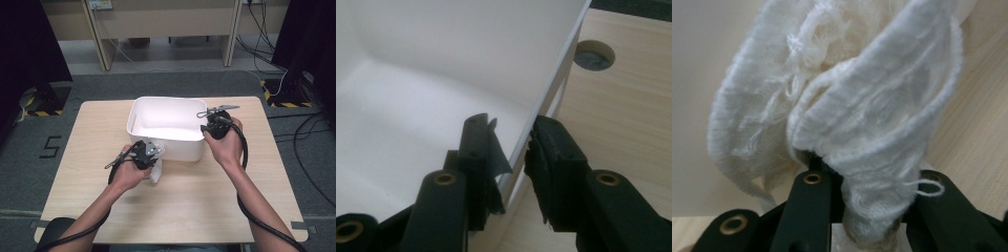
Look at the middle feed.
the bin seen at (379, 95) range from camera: 283 mm
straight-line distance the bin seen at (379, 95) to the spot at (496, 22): 153 mm
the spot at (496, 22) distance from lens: 223 mm
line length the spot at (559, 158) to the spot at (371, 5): 284 mm
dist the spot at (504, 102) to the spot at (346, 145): 163 mm
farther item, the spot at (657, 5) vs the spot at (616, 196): the spot at (657, 5)
